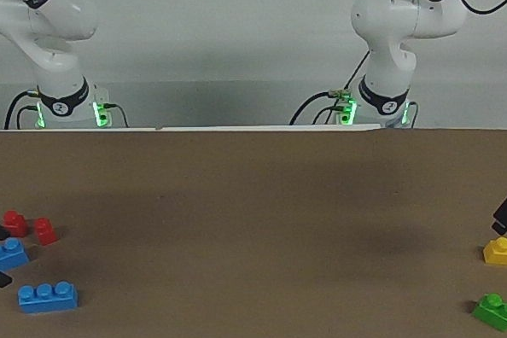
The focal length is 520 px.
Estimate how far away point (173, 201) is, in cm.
112.1
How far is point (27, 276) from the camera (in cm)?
100.8
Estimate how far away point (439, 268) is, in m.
1.028
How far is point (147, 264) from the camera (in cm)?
102.8
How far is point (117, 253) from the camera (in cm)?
104.4
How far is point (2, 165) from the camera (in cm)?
116.9
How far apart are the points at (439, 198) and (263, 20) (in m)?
0.906
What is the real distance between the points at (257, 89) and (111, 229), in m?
1.072
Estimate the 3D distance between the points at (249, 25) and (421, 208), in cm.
94.5
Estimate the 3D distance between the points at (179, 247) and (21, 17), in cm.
58.3
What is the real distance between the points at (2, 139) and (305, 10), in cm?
103.1
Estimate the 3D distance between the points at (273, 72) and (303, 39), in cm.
16.0
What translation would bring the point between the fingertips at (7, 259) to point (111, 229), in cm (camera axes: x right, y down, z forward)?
9.7, -4.8, 27.5
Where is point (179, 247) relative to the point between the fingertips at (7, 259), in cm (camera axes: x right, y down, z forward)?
23.9, -1.2, 25.2
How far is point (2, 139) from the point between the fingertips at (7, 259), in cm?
52.2
